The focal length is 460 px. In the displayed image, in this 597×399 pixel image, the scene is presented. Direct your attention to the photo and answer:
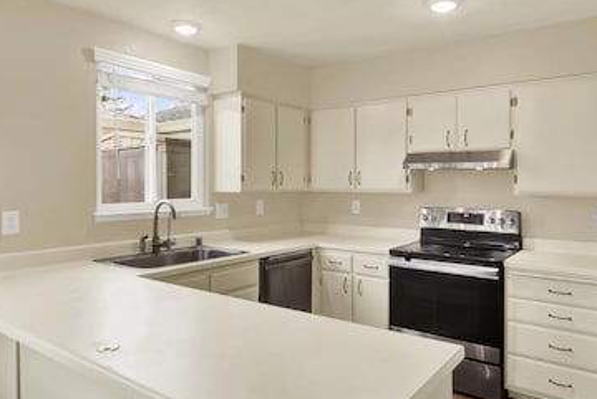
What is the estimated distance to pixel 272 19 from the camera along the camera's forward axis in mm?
2934

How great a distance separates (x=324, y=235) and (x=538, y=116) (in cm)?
202

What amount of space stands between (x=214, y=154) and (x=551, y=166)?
243 centimetres

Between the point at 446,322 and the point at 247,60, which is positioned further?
the point at 247,60

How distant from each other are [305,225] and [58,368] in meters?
3.05

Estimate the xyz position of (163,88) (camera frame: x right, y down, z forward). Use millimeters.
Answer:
(-966, -801, 3294)

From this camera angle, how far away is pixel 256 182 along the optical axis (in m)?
3.63

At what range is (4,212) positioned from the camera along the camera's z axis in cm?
247

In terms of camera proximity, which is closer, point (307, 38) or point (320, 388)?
point (320, 388)

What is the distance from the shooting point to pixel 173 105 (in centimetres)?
346

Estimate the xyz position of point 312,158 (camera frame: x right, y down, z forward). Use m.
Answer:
(0.13, -0.38, 4.19)

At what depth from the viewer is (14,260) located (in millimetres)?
2490

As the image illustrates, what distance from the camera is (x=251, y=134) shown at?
3590 mm

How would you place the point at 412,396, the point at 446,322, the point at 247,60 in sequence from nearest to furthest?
the point at 412,396 → the point at 446,322 → the point at 247,60

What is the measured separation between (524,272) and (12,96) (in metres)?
3.07

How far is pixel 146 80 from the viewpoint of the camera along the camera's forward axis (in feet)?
10.4

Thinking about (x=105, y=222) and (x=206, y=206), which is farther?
(x=206, y=206)

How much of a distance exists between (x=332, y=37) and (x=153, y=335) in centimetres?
257

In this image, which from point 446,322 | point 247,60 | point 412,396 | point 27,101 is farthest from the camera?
point 247,60

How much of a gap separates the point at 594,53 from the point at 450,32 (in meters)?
0.92

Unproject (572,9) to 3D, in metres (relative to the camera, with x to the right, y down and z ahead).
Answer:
(1.67, -1.16, 2.73)

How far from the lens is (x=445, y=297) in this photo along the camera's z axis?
118 inches

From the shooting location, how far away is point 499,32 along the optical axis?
10.4 ft
